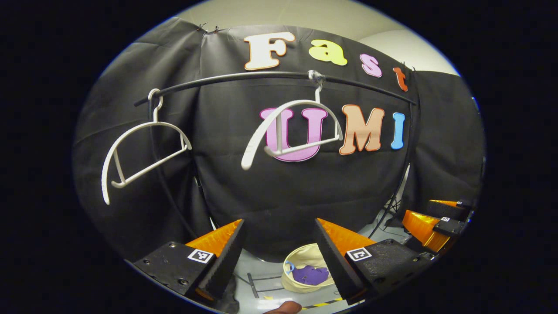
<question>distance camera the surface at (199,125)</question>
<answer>It's about 52.4cm away.</answer>
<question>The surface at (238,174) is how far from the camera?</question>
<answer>62.0cm from the camera.</answer>
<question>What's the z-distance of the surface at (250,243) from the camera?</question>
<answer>Somewhere near 72.6cm.</answer>
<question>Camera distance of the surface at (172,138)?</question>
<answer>40.9cm or so.</answer>
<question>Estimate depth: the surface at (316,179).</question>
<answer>The camera is 68.4cm from the surface at (316,179).</answer>
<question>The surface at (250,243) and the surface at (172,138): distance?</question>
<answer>approx 79.9cm</answer>
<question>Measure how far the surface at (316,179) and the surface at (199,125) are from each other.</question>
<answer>~63.2cm</answer>
